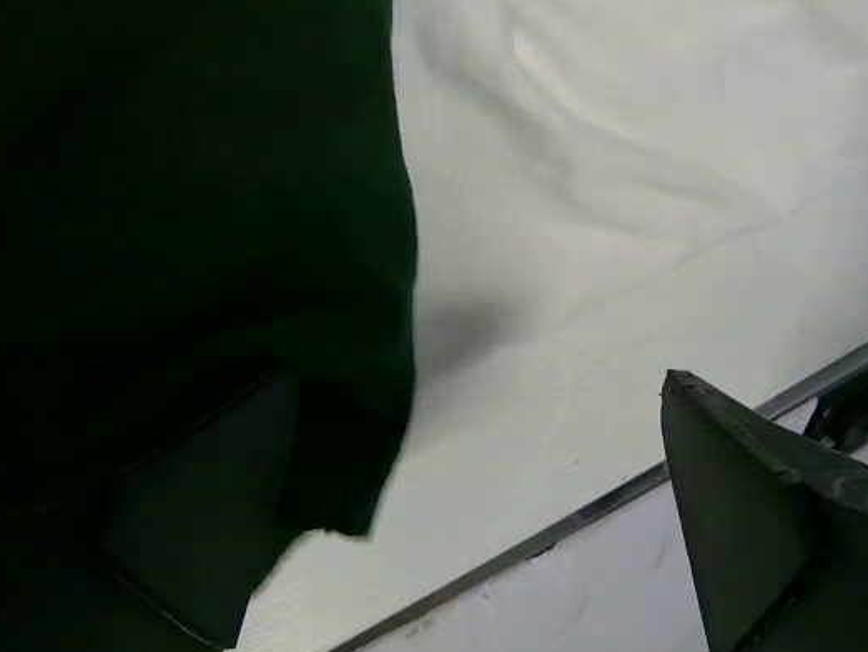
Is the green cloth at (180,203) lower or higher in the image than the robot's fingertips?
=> Higher
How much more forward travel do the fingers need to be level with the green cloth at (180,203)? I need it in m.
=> 0.015 metres
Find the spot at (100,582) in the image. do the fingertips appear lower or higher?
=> Higher
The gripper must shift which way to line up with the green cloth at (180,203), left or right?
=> Left
